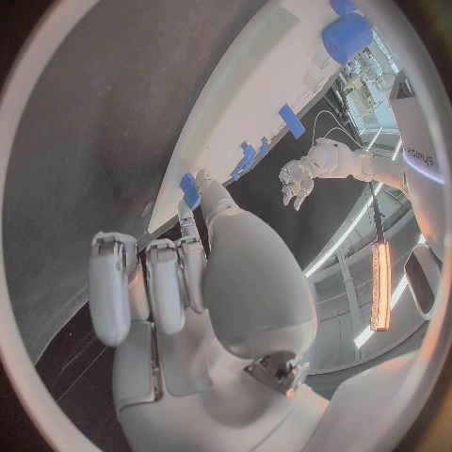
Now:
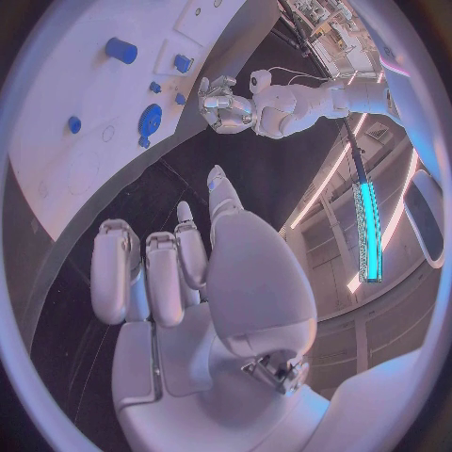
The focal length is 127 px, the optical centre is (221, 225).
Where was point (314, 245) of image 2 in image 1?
[325, 298]
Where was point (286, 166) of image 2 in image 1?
[313, 218]
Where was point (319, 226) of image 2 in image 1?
[332, 279]
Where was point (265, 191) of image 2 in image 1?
[290, 237]
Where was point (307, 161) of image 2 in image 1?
[331, 216]
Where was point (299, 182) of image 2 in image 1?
[322, 234]
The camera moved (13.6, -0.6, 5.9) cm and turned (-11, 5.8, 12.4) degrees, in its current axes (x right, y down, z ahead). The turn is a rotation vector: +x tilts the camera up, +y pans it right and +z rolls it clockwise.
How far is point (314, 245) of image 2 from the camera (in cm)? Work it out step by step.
Same point in image 1: (325, 298)
Lens distortion: too large to triangulate
Estimated depth ≈ 230.7 cm
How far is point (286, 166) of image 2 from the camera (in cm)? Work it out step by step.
Same point in image 1: (313, 218)
Lens distortion: too large to triangulate
Estimated depth ≈ 104.3 cm
